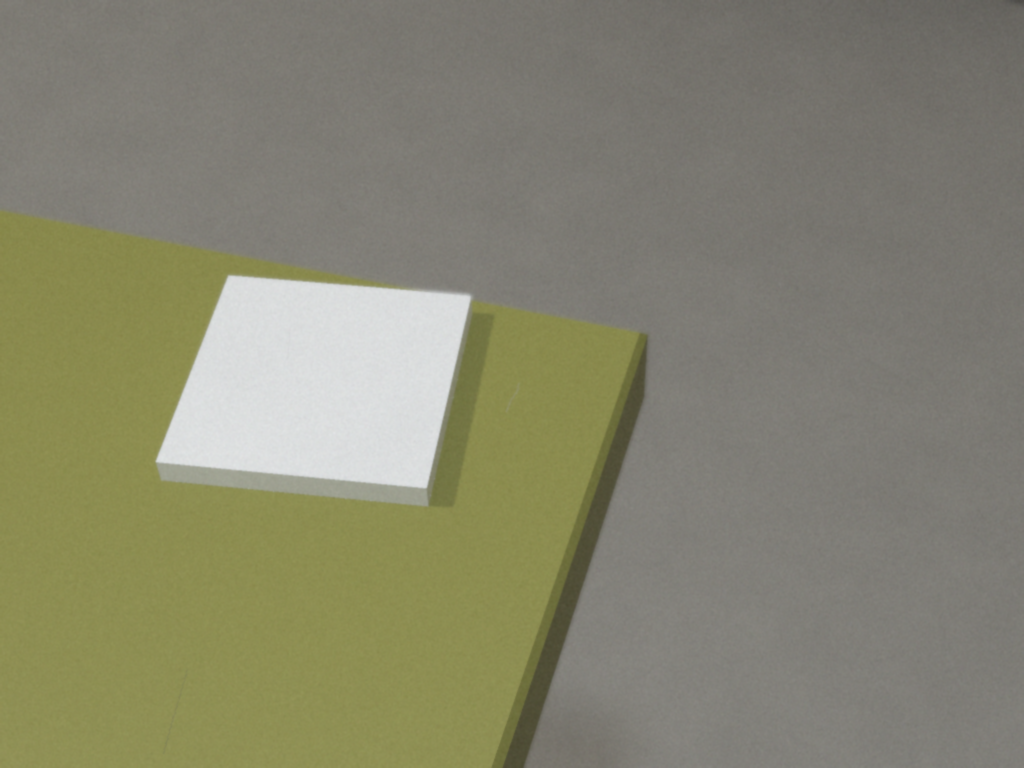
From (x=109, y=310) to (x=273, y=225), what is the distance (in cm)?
100.6

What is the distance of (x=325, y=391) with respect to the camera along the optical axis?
407 millimetres

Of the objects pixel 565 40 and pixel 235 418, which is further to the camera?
pixel 565 40

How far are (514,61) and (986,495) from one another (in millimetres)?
685

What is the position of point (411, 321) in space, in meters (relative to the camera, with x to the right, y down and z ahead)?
(-0.027, -0.017, 0.424)

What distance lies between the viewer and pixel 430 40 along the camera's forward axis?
162.9 cm

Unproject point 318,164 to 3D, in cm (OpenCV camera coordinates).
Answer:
(-18.6, -21.1, 149.3)

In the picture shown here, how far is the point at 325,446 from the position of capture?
0.394m

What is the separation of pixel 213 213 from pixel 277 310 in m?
1.050

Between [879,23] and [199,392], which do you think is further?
[879,23]

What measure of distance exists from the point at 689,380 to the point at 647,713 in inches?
12.56

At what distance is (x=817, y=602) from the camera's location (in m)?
1.133

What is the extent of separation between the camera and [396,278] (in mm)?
1380

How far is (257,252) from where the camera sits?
1408mm

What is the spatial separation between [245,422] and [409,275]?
989mm

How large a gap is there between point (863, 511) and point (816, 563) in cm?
6.4

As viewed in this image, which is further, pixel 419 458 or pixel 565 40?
pixel 565 40

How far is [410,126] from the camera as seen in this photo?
153.0 centimetres

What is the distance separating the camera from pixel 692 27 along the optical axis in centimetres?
163.5

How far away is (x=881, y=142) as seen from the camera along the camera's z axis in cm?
149.6

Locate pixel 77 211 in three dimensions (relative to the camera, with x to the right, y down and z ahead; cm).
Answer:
(-40.6, -16.1, 145.3)
